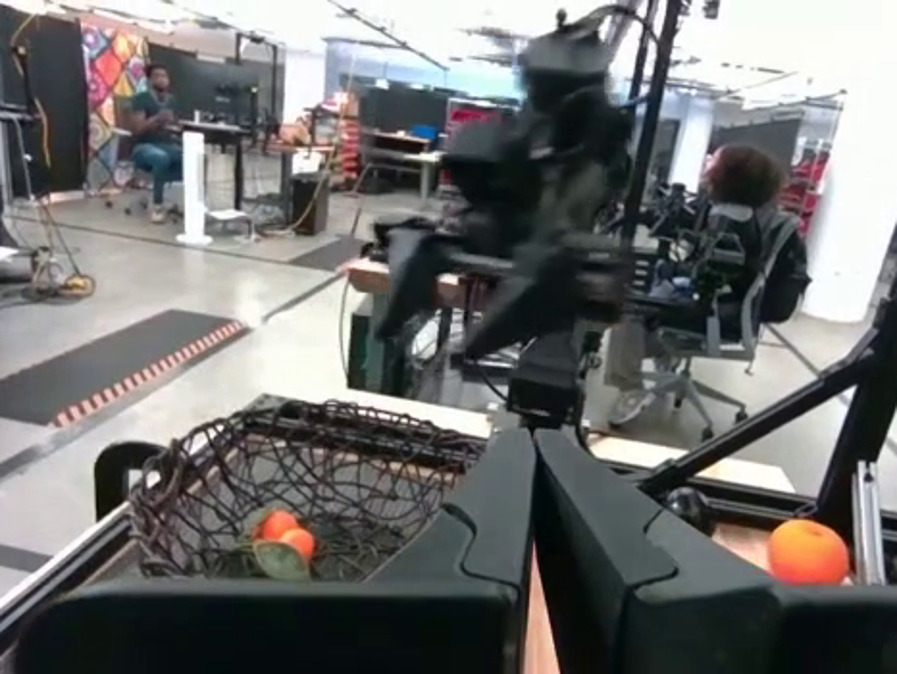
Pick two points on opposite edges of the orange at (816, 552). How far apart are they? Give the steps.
True span: about 7.6 cm
Edge pixels: (768, 552), (847, 552)
Apparent span = 847 - 768 = 79 px
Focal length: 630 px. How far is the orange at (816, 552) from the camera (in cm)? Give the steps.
Distance = focal length * true span / apparent span = 630 * 7.6 / 79 = 60.6 cm
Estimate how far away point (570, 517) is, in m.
0.077
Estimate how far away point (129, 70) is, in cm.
520.4
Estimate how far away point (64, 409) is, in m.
2.446
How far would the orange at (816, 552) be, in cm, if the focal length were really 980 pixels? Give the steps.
Distance = focal length * true span / apparent span = 980 * 7.6 / 79 = 94.3 cm
